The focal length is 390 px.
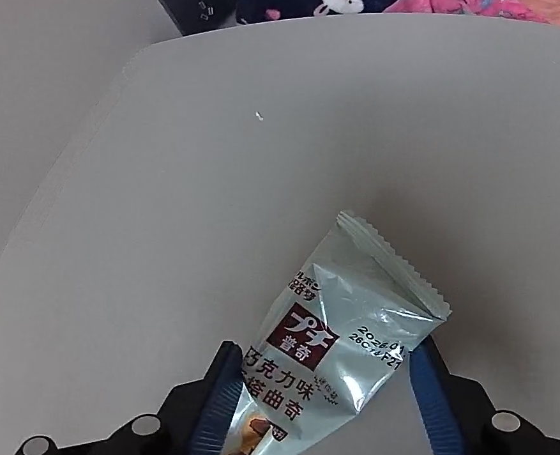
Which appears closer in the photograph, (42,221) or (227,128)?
(227,128)

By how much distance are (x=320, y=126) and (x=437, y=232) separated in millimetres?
86

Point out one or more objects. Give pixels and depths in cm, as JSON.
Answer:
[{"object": "grey table", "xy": [389, 127], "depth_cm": 17.4}, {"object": "silver-blue snack wrapper", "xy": [351, 319], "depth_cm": 10.7}]

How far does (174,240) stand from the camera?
19.5cm

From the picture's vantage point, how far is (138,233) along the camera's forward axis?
0.695 feet

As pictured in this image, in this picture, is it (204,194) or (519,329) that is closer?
(519,329)

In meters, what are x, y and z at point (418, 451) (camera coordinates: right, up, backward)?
(0.042, -0.070, -0.103)

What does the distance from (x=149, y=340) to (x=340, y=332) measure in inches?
4.03

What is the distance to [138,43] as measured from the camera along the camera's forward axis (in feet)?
1.200

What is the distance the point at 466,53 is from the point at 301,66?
0.327ft

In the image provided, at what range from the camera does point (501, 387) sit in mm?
102

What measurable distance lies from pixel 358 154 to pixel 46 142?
29.3 cm

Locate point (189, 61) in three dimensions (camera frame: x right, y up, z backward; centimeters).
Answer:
(-7.8, 13.8, -30.1)

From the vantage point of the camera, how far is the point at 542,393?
0.309 ft

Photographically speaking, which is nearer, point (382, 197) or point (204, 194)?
point (382, 197)

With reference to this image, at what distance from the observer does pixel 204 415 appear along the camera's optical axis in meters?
0.085

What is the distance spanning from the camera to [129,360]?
169 mm

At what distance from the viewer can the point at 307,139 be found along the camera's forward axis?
19.2 cm
